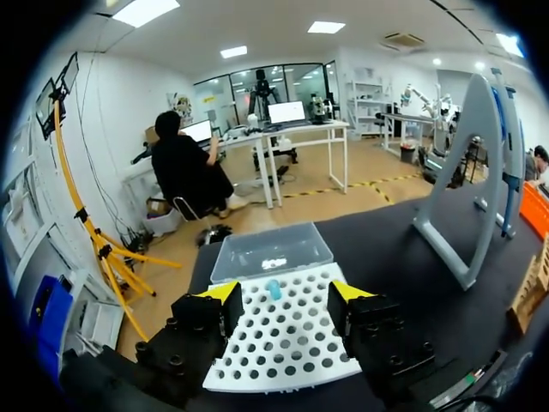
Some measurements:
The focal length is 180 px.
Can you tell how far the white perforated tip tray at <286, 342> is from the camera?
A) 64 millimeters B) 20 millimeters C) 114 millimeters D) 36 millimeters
C
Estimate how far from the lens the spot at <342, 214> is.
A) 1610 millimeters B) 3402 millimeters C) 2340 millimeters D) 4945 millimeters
A
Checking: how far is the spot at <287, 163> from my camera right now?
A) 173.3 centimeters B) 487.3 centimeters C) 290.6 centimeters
C
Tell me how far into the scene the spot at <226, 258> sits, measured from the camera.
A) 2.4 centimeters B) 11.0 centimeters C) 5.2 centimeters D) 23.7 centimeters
D
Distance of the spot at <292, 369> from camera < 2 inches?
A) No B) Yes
A
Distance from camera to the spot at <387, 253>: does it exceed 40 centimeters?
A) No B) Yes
A
